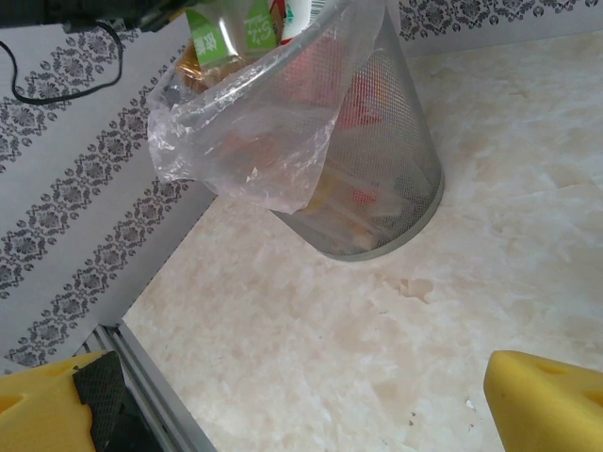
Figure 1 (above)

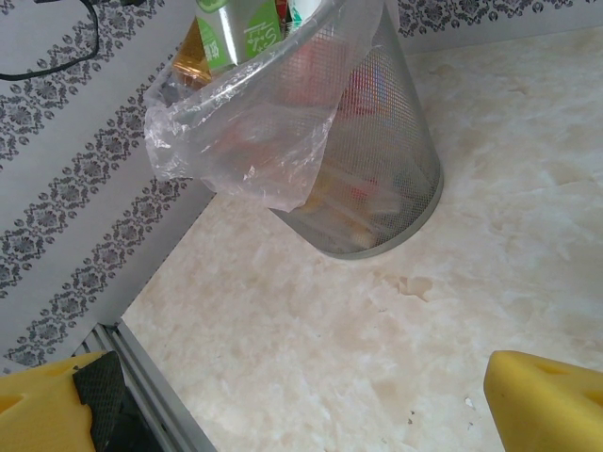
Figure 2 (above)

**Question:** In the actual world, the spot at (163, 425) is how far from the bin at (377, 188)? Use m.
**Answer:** 0.432 m

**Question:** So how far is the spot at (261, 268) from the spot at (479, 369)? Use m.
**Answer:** 0.336 m

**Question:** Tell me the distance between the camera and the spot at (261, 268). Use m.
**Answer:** 0.574 m

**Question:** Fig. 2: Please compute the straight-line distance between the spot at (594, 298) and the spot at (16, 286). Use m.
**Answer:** 0.834 m

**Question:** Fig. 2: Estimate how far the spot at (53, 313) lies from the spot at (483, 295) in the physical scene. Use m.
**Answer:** 0.744 m

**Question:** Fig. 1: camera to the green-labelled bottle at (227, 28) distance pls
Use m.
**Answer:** 0.305 m

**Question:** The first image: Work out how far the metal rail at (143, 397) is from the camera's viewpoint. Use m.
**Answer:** 0.565 m

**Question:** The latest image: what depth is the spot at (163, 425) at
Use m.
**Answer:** 0.509 m

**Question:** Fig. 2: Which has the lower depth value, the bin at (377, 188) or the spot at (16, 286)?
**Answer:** the bin at (377, 188)

